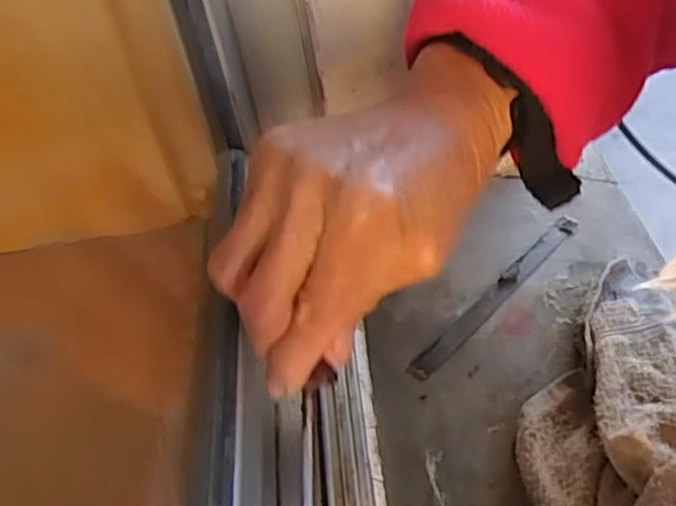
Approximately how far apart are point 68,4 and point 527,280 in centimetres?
29.3

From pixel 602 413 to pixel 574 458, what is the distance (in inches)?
0.93

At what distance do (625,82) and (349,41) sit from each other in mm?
163

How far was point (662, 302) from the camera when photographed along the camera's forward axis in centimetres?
36.6

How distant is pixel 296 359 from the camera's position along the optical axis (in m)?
0.248

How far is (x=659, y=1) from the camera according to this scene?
269 millimetres

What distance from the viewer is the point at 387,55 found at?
39.3 cm

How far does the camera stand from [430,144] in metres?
0.242

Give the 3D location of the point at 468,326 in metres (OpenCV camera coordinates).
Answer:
(0.074, 0.041, 0.380)

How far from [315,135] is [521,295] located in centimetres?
19.8

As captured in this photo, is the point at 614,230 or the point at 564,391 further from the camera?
the point at 614,230

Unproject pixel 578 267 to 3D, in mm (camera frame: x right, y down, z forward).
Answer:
(147, 9, 408)

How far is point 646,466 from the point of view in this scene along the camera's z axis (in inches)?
10.94

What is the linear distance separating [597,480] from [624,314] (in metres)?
0.099

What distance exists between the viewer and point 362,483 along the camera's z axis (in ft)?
0.976

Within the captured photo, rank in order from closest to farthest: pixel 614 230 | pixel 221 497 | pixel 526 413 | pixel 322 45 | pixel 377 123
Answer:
1. pixel 221 497
2. pixel 377 123
3. pixel 526 413
4. pixel 322 45
5. pixel 614 230

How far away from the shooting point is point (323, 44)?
15.08 inches

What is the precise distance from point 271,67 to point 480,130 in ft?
0.532

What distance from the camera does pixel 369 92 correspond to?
40.7cm

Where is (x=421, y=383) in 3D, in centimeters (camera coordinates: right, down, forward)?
(4.4, 6.8, 35.4)

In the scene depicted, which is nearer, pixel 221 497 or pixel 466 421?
pixel 221 497

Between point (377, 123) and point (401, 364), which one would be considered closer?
point (377, 123)

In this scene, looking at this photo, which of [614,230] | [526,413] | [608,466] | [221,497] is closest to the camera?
[221,497]
